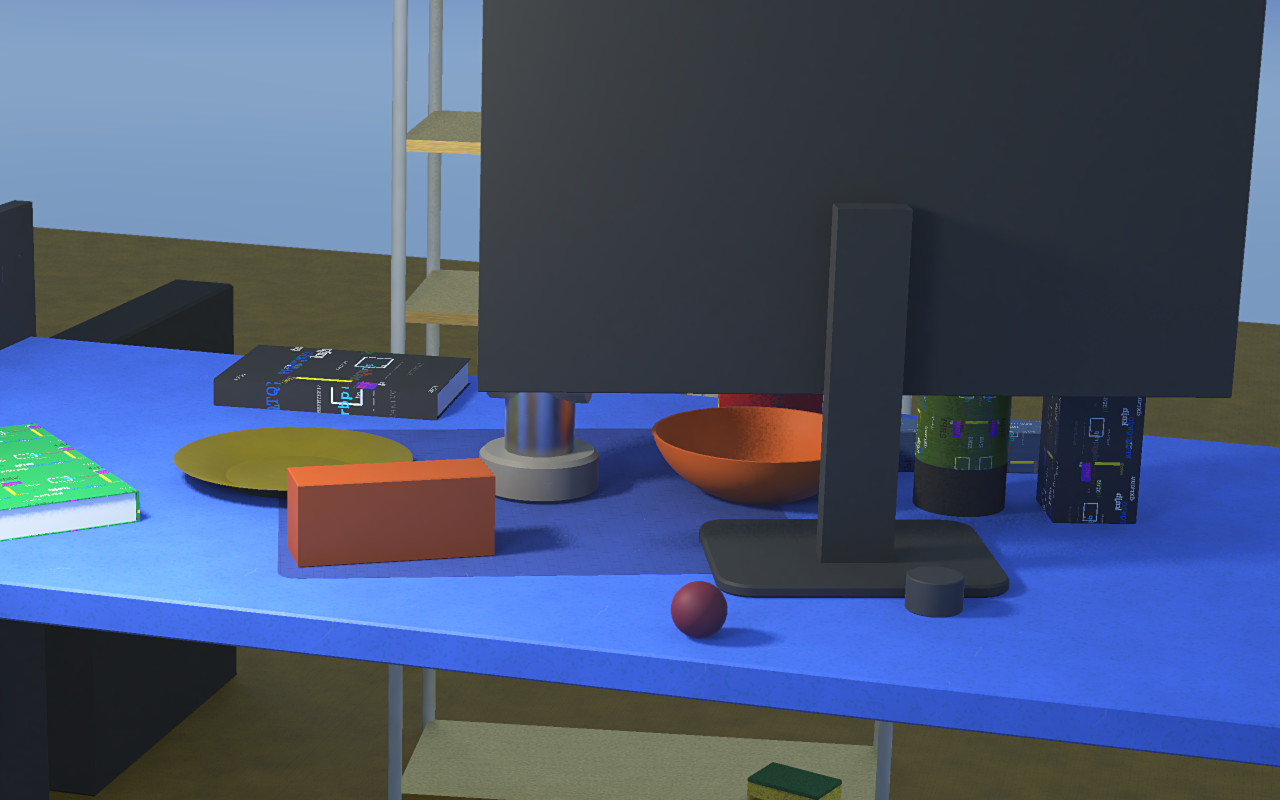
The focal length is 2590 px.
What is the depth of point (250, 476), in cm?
215.4
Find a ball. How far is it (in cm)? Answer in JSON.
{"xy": [699, 609], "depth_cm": 178.8}
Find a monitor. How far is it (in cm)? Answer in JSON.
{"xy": [864, 226], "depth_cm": 189.0}
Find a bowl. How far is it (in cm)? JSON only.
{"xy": [746, 443], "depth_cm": 223.4}
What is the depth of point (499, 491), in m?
2.118
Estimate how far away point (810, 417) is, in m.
2.231
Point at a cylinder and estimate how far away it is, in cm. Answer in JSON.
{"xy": [934, 591], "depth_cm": 186.2}
